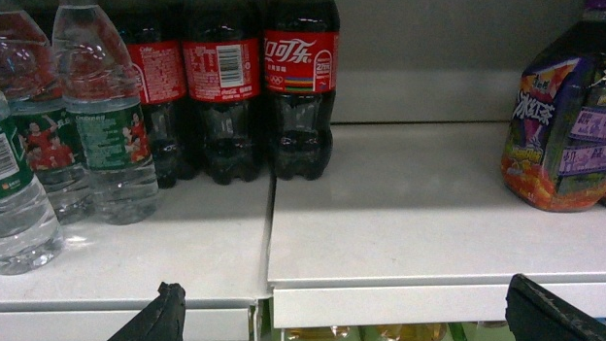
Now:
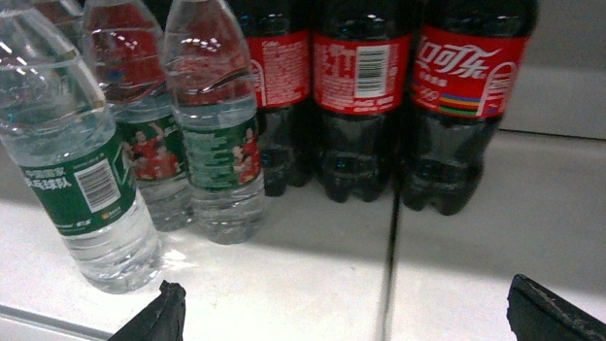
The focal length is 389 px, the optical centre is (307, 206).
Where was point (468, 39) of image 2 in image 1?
[293, 34]
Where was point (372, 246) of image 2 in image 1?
[254, 207]
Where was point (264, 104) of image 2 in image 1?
[147, 100]
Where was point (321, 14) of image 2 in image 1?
[184, 25]
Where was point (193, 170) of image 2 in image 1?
[88, 153]
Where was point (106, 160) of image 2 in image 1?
[4, 135]
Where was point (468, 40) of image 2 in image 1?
[293, 35]
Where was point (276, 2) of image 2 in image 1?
[147, 19]
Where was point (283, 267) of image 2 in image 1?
[179, 232]
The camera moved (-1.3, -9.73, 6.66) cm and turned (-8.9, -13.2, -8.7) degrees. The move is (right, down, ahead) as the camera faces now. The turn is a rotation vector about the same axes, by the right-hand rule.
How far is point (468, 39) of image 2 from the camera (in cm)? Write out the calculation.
In image 1: (293, 34)
Lens distortion: small
With the camera's turn undone = (293, 34) rotated by (8.9, 13.2, 8.7) degrees = (421, -43)
Disparity in y = -43 - 39 = -82 px
Pixels from centre = -43 - 206 = -249 px
Depth = (focal length * move down - pixels from centre * move ahead) / disparity = (389 * (-9.73) - (-249) * 6.66) / (-82) = (-3784.97 - (-1658.34)) / (-82) = -2126.63 / (-82) = 25.9 cm
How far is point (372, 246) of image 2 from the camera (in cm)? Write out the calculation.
In image 1: (254, 207)
Lens distortion: small
With the camera's turn undone = (254, 207) rotated by (8.9, 13.2, 8.7) degrees = (349, 145)
Disparity in y = 145 - 246 = -101 px
Pixels from centre = 145 - 206 = -61 px
Depth = (focal length * move down - pixels from centre * move ahead) / disparity = (389 * (-9.73) - (-61) * 6.66) / (-101) = (-3784.97 - (-406.26)) / (-101) = -3378.71 / (-101) = 33.5 cm
